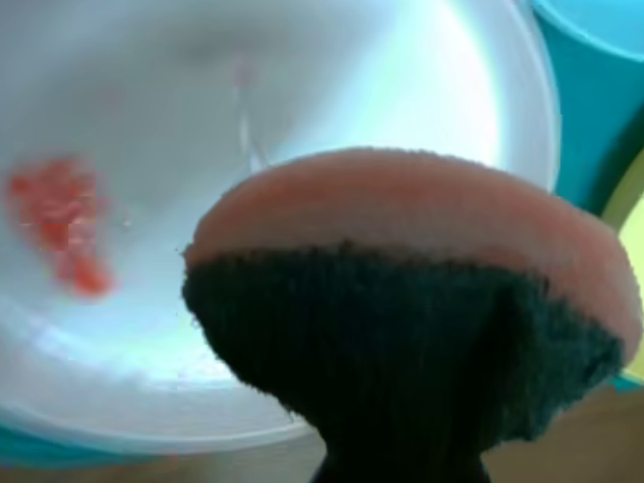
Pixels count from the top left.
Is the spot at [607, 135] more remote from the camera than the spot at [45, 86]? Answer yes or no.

yes

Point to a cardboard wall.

I'd need a view that shows the cardboard wall, and this one doesn't.

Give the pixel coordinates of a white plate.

[328, 43]

